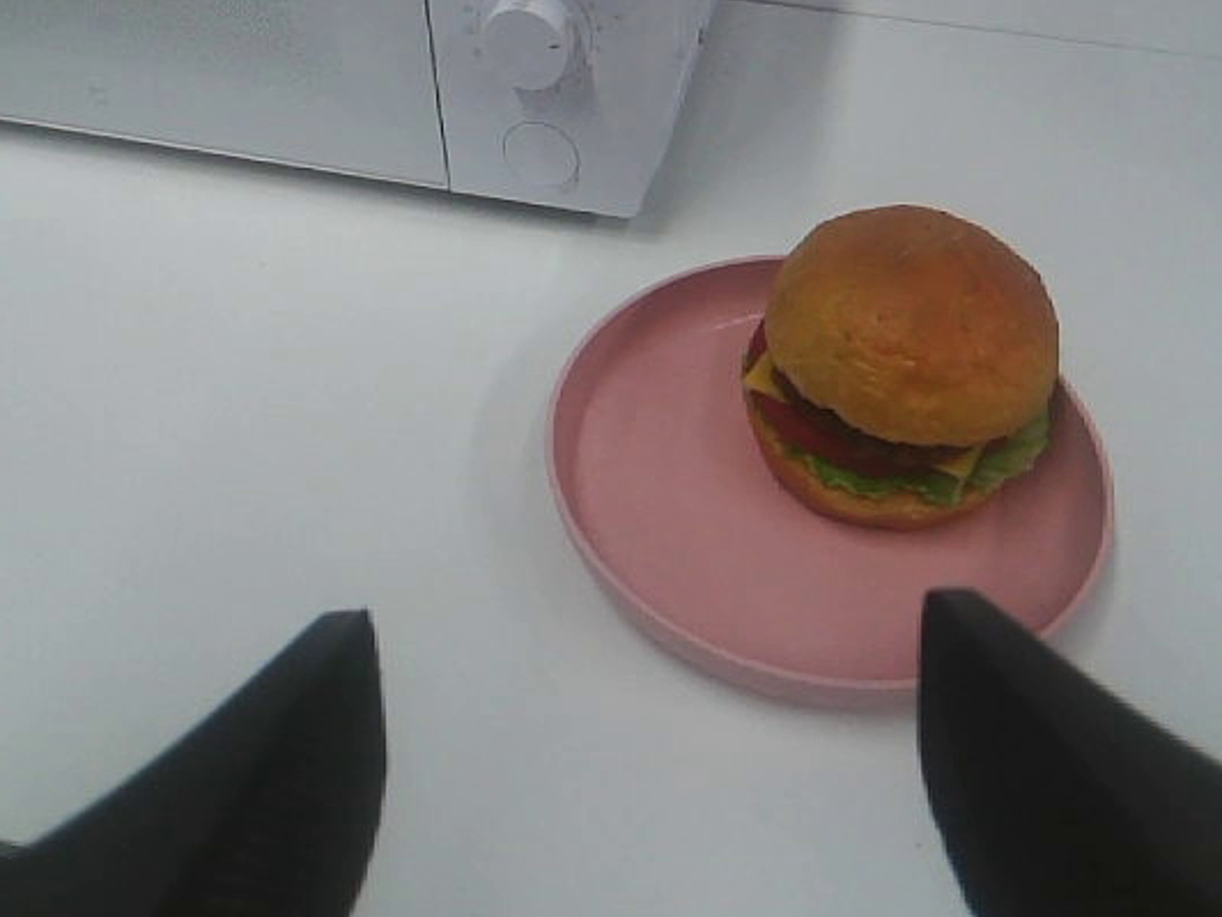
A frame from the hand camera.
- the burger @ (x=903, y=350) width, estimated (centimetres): 11
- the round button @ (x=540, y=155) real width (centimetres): 3
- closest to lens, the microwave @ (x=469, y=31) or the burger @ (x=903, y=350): burger
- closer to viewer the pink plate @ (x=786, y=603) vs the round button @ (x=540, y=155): pink plate
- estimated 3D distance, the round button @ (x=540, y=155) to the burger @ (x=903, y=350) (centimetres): 21
